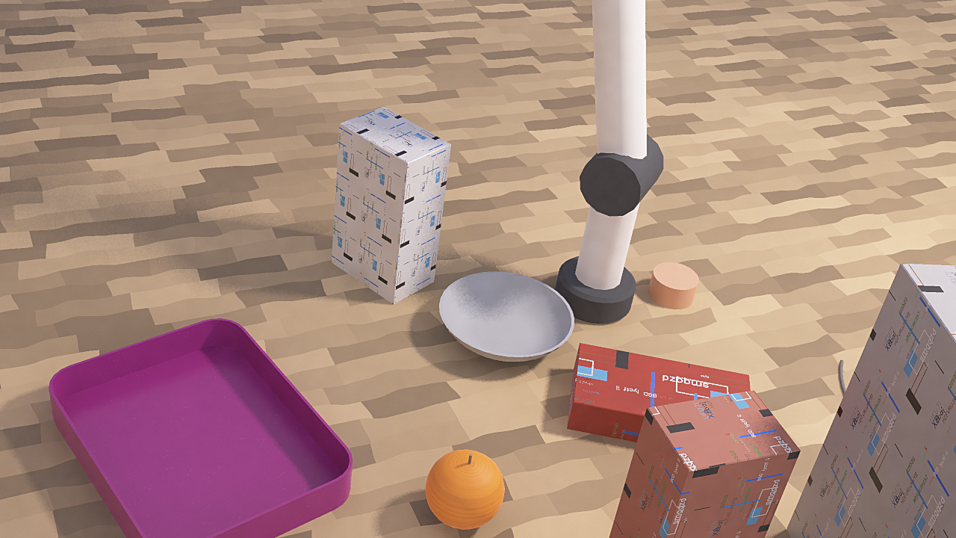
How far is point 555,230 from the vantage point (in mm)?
1327

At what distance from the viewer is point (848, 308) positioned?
50.05 inches

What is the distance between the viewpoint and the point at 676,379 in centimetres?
107.7

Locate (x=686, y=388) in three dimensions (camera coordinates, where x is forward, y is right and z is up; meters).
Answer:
(1.068, 0.200, -0.115)

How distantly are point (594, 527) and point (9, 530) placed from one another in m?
0.479

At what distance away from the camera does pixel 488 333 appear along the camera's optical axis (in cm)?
114.7

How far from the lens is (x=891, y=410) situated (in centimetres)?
81.9

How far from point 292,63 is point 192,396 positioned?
70.8 cm

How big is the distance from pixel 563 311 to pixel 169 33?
814mm

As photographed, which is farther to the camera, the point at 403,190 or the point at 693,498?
the point at 403,190

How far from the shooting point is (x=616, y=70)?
104.6 centimetres

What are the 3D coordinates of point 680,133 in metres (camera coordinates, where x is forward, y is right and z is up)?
(1.570, 0.286, 0.192)

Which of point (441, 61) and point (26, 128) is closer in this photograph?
point (26, 128)

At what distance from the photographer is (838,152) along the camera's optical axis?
1.582 meters

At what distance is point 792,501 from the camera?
1.012 meters

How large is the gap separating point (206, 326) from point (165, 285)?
0.117m

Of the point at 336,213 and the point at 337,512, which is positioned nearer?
the point at 337,512
